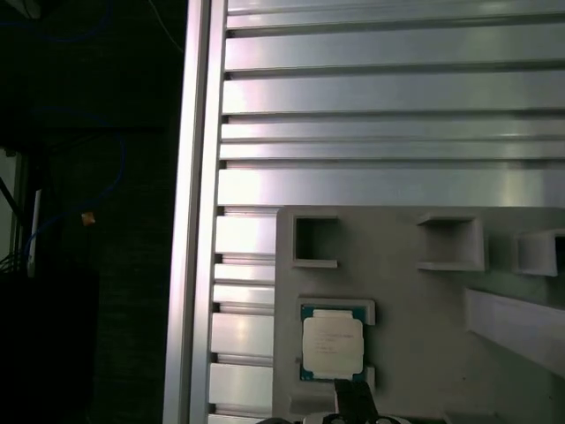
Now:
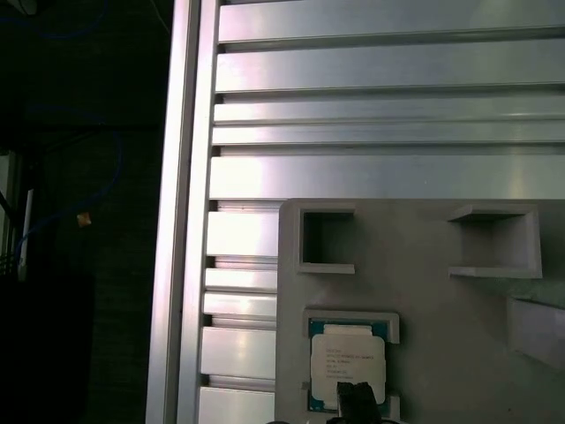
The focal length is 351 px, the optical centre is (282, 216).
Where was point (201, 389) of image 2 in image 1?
[211, 365]
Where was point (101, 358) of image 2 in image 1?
[106, 351]
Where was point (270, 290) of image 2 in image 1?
[269, 282]
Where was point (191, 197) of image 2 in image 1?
[201, 203]
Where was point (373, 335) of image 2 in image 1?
[354, 318]
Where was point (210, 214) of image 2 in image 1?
[218, 218]
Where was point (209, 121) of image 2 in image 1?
[217, 138]
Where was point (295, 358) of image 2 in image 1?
[289, 338]
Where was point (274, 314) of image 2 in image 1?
[273, 302]
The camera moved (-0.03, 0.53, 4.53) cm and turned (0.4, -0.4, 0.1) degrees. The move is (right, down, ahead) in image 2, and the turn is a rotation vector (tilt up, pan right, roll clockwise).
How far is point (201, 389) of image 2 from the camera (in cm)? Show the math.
Same point in image 1: (211, 365)
Lens distortion: small
Corrected for the turn = (211, 365) rotated by (-0.4, 0.4, -0.1) degrees = (214, 368)
Shift in y = 368 − 389 = -21 px
Pixels from centre = 368 − 216 = 152 px
Depth = (focal length × move down − pixels from centre × move ahead) / shift = (351 × 0.53 − 152 × 4.53) / (-21) = (186.03 − 688.56) / (-21) = -502.53 / (-21) = 23.9 cm
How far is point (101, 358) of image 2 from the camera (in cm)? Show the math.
Same point in image 1: (106, 351)
Lens distortion: small
Corrected for the turn = (106, 351) rotated by (-0.4, 0.4, -0.1) degrees = (109, 354)
Shift in x = 109 − 101 = 8 px, too small to triangulate
Estimated depth ≈ 103.2 cm
